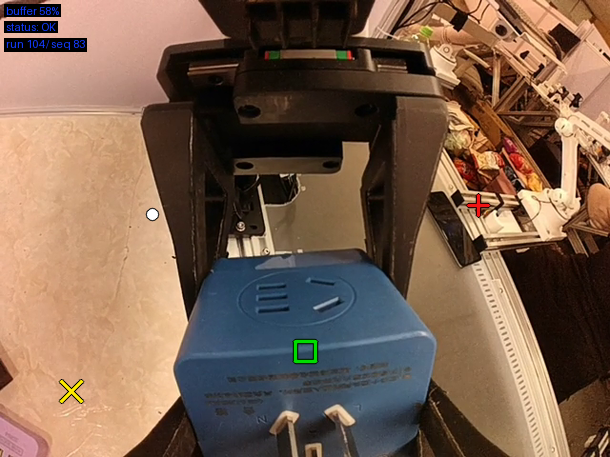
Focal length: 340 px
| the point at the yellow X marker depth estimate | 25.4 centimetres |
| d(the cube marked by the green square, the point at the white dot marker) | 39.3 centimetres |
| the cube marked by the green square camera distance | 6.4 centimetres |
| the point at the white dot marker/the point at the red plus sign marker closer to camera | The point at the white dot marker |
